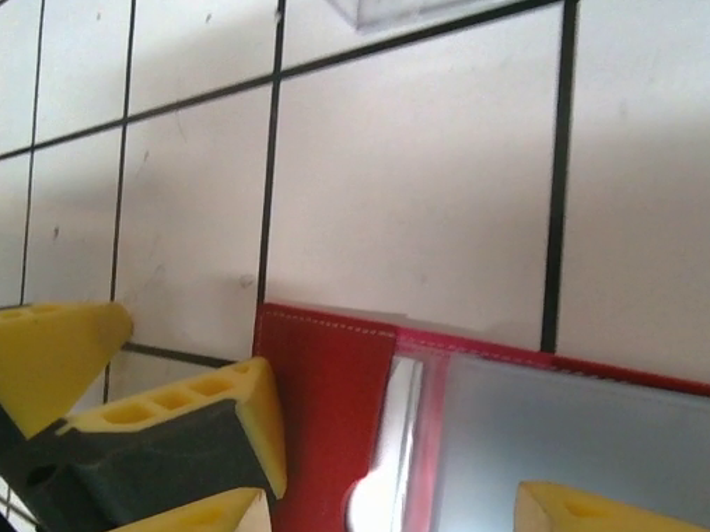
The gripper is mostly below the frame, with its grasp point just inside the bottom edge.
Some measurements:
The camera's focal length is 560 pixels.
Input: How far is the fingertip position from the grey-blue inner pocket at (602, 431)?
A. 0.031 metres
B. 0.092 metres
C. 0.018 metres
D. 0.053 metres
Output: D
